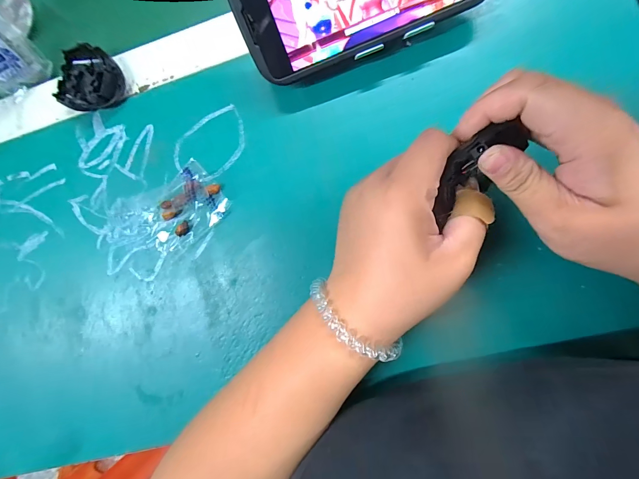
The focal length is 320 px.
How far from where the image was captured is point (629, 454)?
14.0 cm

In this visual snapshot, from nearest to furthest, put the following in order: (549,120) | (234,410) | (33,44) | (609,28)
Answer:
(549,120) < (234,410) < (609,28) < (33,44)

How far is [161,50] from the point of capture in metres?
0.28

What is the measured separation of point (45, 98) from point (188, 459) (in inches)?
13.17

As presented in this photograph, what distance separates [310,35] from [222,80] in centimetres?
8.9

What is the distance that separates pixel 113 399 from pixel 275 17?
332 millimetres

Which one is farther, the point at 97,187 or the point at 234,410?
the point at 97,187

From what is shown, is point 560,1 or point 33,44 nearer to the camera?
point 560,1

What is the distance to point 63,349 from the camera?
0.29m

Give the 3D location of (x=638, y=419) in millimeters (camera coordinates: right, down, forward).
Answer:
(153, 86, 154)

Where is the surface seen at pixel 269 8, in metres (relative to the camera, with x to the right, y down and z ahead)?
(-0.034, -0.156, 0.216)

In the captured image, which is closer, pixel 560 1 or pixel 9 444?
pixel 560 1

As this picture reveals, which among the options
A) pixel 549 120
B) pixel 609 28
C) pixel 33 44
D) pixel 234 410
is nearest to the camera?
pixel 549 120

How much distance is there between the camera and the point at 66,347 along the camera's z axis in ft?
0.94

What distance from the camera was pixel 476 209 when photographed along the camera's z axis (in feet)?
0.57

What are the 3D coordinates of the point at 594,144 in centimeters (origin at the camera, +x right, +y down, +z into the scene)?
(11.7, -4.0, 13.7)

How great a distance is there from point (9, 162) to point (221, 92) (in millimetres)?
217

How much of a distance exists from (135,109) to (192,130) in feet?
0.19

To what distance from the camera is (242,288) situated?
265 millimetres

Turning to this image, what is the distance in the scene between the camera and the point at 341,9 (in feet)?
0.72

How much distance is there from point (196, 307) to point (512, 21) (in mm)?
334

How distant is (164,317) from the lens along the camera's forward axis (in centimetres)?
27.6

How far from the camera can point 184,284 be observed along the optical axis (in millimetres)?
274
